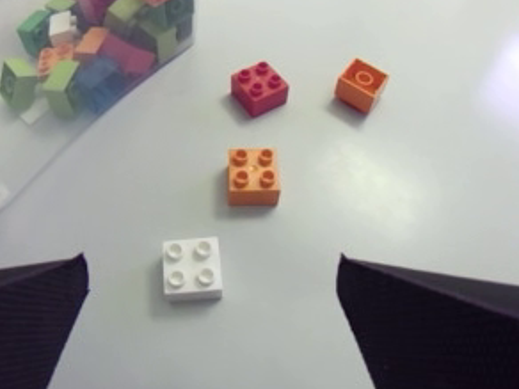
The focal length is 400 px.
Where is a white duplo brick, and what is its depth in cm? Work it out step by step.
Pixel: (192, 267)
Endpoints: (192, 238), (192, 299)
Apparent size = 299 - 238 = 61 px
Real size ~ 3.4 cm
Depth = focal length * real size / apparent size = 400 * 3.4 / 61 = 22.3 cm
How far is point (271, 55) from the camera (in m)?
0.331
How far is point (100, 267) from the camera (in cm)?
23.7
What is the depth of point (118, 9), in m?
0.243
